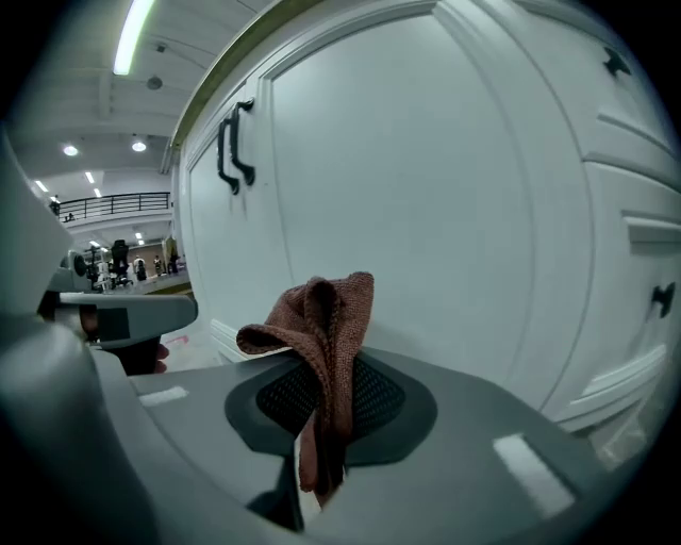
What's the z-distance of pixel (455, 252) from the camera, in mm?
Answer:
83 millimetres
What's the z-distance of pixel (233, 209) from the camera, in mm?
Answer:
176 millimetres
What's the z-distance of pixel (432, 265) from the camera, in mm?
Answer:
91 millimetres
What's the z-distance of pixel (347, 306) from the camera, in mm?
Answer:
91 millimetres
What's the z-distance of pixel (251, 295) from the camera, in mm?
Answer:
190 millimetres
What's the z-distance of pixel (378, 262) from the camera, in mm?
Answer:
108 millimetres
